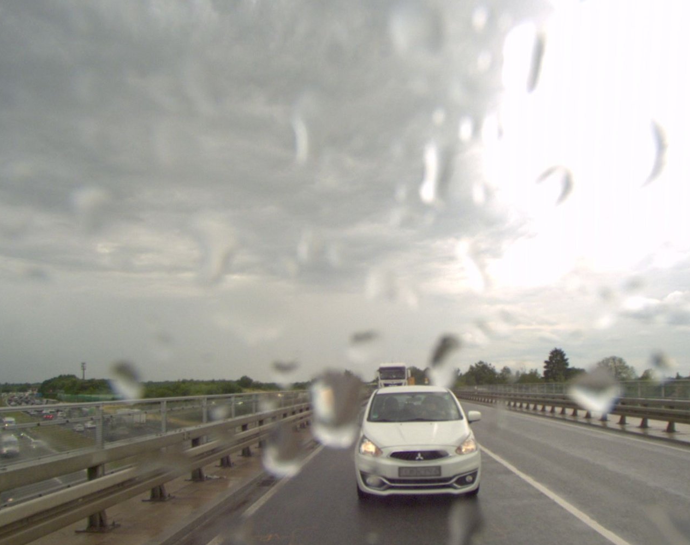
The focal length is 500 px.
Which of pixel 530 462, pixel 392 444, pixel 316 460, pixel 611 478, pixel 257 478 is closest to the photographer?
pixel 392 444

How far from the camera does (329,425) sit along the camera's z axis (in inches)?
726

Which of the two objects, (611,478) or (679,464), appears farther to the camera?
(679,464)

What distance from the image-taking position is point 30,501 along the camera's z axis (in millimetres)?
3971

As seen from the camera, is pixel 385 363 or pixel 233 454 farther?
pixel 385 363

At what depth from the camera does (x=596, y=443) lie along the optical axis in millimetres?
11201

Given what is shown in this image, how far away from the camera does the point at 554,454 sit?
976 cm

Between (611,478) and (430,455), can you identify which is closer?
(430,455)

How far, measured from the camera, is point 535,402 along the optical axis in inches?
878

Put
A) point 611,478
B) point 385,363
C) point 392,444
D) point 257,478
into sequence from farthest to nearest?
point 385,363 > point 257,478 > point 611,478 > point 392,444

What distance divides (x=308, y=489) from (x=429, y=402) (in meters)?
2.40

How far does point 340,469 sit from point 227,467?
2.11m

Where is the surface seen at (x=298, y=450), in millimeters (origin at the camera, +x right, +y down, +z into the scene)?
(-1112, 4301, 11669)

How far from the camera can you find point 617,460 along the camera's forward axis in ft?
28.9

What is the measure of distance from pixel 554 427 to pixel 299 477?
10490 millimetres

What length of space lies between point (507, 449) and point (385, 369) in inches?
1208

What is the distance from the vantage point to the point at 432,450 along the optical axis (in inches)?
239

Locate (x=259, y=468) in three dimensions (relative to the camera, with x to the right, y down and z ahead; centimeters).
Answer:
(-164, 370, 909)

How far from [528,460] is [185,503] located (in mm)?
6440

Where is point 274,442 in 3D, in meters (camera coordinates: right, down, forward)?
(-1.83, 4.37, 12.54)

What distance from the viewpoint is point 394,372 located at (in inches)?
1672

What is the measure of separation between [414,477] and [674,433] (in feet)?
30.7

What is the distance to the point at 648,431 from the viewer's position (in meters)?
12.5
